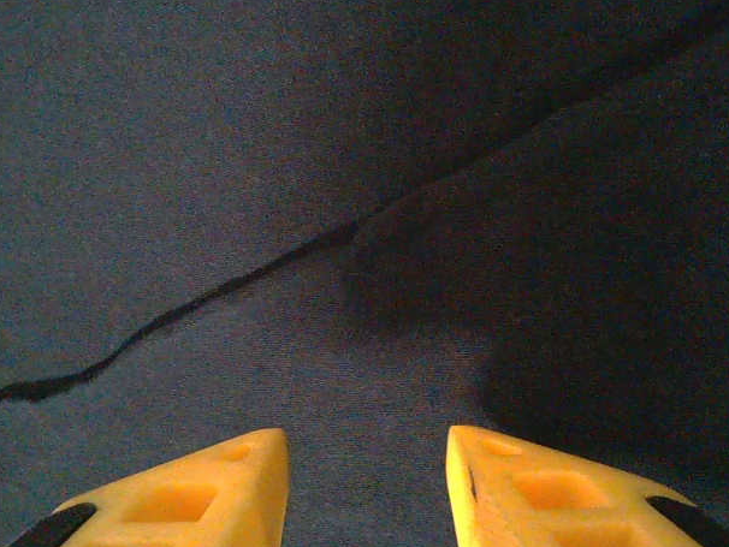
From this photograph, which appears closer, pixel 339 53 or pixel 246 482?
pixel 246 482

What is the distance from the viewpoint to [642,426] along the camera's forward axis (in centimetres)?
9.3

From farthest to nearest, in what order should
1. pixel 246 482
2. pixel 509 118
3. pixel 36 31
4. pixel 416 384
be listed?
pixel 36 31, pixel 416 384, pixel 509 118, pixel 246 482

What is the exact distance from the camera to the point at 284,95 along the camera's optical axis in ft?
0.361

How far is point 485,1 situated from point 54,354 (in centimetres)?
18.8

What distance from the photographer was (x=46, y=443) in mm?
197

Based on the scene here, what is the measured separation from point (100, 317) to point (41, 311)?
0.035 meters

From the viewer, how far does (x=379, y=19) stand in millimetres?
96

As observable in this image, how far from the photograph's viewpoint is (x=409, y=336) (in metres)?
0.110

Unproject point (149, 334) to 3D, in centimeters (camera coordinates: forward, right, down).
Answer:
(15.2, -7.0, 2.0)

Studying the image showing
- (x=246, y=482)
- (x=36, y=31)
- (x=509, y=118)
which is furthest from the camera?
(x=36, y=31)

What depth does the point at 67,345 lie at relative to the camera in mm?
174

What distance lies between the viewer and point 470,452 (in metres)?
0.079

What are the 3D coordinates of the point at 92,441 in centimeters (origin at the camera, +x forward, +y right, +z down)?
(18.1, -10.7, 6.6)

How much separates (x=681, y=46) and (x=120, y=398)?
185 millimetres

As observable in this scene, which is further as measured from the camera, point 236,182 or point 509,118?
point 236,182

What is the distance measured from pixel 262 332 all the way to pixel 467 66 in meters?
0.084

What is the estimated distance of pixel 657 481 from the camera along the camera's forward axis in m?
0.093

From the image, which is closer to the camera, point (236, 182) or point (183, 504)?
point (183, 504)

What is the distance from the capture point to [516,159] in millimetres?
91

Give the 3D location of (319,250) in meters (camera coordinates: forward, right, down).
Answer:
(0.116, -0.011, -0.006)
